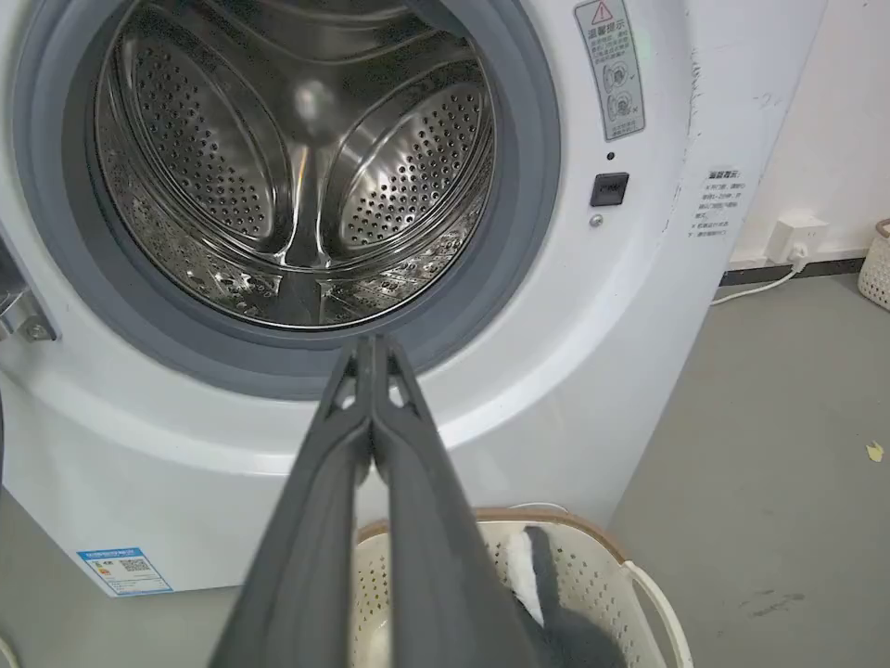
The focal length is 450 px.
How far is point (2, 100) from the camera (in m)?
0.241
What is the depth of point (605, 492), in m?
0.481
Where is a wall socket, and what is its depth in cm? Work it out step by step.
Position in the image: (801, 228)
Endpoints: (784, 264), (809, 212)
Size in pixels = √((809 - 784)² + (264 - 212)²) = 58 px
Actual size ≈ 11.8 cm
Depth = focal length · actual size / size in pixels = 450 · 11.8 / 58 = 91.6 cm
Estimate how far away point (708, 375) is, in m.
0.803
